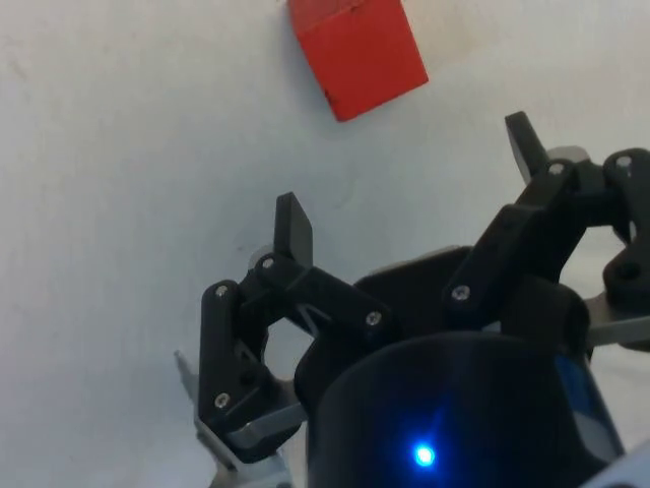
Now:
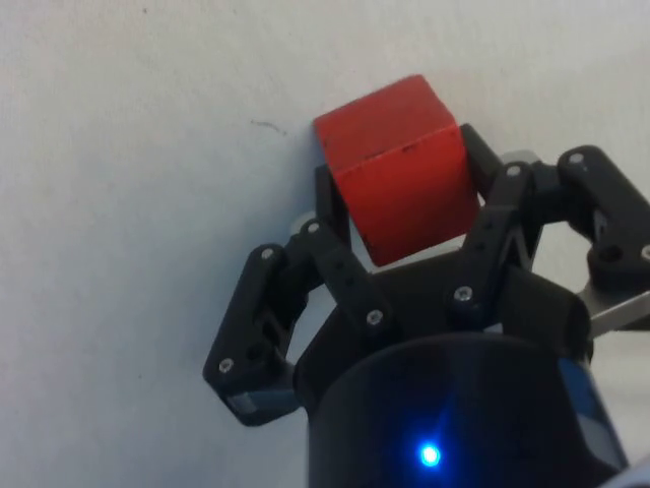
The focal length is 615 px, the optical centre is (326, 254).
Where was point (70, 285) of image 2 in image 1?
[98, 121]
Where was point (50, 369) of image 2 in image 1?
[81, 195]
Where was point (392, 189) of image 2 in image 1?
[349, 43]
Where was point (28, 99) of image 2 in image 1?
out of view
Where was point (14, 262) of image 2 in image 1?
[55, 96]
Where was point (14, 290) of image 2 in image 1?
[54, 120]
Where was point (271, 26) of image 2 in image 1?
out of view
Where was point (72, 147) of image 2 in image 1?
out of view
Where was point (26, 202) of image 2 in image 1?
[65, 43]
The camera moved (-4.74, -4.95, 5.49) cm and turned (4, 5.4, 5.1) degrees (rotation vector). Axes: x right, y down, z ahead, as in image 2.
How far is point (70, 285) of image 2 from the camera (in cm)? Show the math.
In image 1: (98, 121)
Lens distortion: small
Without the rotation = (98, 121) rotated by (-4, -5.4, -5.1) degrees = (23, 185)
Disparity in y = 185 - 285 = -100 px
Pixels from centre = 185 - 254 = -69 px
Depth = (focal length * move down - pixels from centre * move ahead) / disparity = (615 * (-4.95) - (-69) * 5.49) / (-100) = (-3044.25 - (-378.81)) / (-100) = -2665.44 / (-100) = 26.7 cm
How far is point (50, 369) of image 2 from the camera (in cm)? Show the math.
In image 1: (81, 195)
Lens distortion: small
Without the rotation = (81, 195) rotated by (-4, -5.4, -5.1) degrees = (9, 262)
Disparity in y = 262 - 369 = -107 px
Pixels from centre = 262 - 254 = 8 px
Depth = (focal length * move down - pixels from centre * move ahead) / disparity = (615 * (-4.95) - 8 * 5.49) / (-107) = (-3044.25 - 43.92) / (-107) = -3088.17 / (-107) = 28.9 cm
